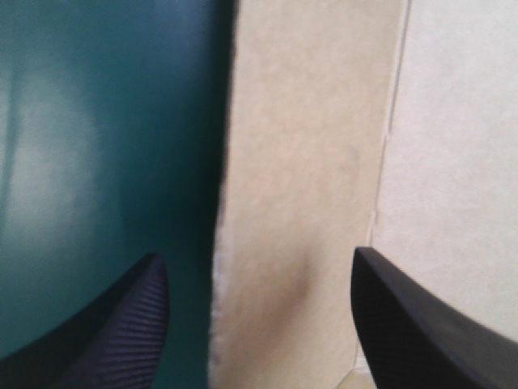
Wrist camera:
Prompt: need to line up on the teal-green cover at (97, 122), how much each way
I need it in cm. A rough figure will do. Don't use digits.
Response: Left six centimetres and up four centimetres.

